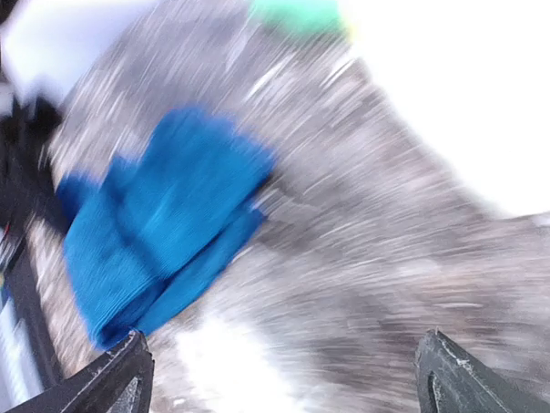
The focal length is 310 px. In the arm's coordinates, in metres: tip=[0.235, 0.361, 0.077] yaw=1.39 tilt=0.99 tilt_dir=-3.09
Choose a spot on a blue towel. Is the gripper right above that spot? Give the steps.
Blue towel: at (152, 235)
Spot straight below the gripper: (328, 351)
Gap right in the image: about -0.120 m
Gap up in the image: about 0.077 m
Image right, in the arm's axes = (cos(yaw), sin(yaw)) = (cos(1.39), sin(1.39)) = (0.180, 0.984)
Image up, in the arm's axes = (-sin(yaw), cos(yaw)) = (-0.984, 0.180)
Move = gap right * image right + gap up * image up = -0.120 * (0.180, 0.984) + 0.077 * (-0.984, 0.180) = (-0.097, -0.104) m
New position = tip + move = (0.235, 0.361) + (-0.097, -0.104) = (0.138, 0.257) m
Length of the move = sqrt((-0.097)^2 + (-0.104)^2) = 0.142 m
Lined up (within 0.02 m)? 0.142 >= 0.02, so no
